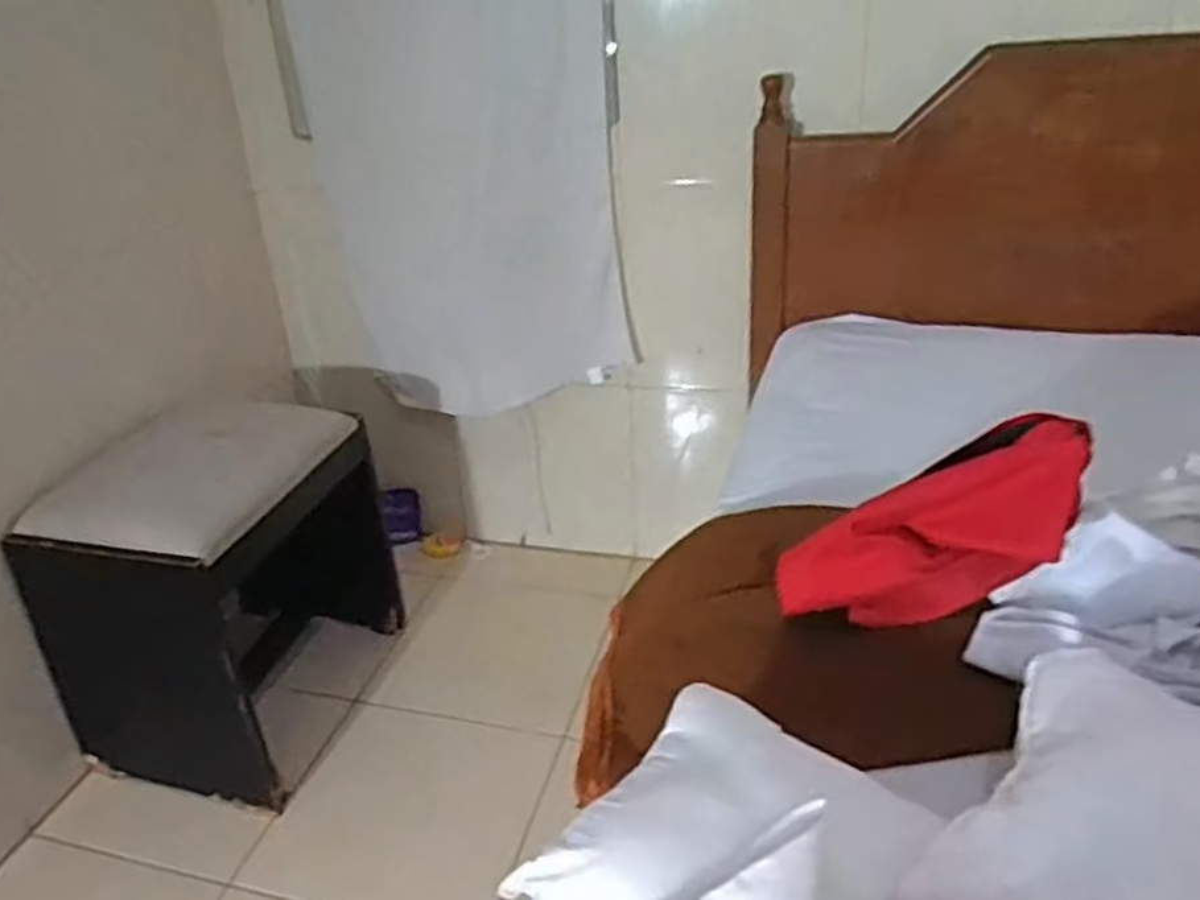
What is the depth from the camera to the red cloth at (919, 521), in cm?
82.5
